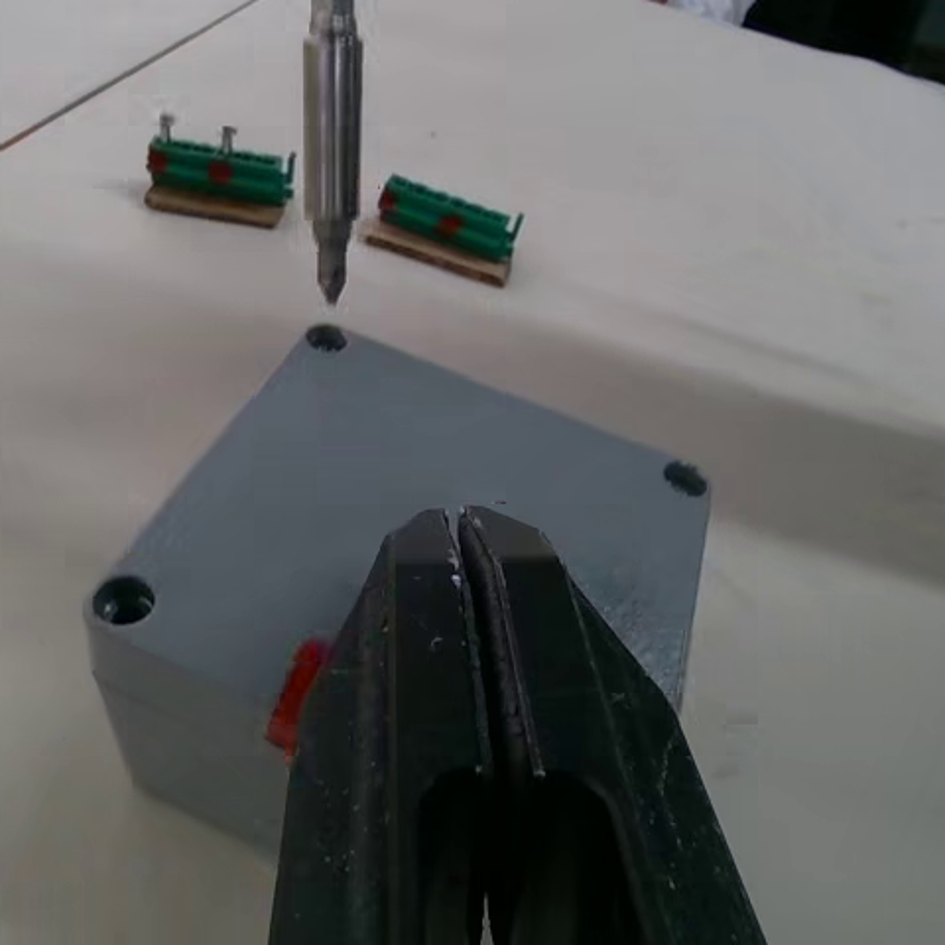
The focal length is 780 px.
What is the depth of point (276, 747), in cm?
10.5
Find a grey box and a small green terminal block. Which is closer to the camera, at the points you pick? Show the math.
Grey box: at (365, 434), depth: about 13.6 cm
Small green terminal block: at (434, 215), depth: about 27.3 cm
Compare the depths: 13.6 < 27.3
Answer: grey box
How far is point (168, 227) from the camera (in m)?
0.262
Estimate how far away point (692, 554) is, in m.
0.125
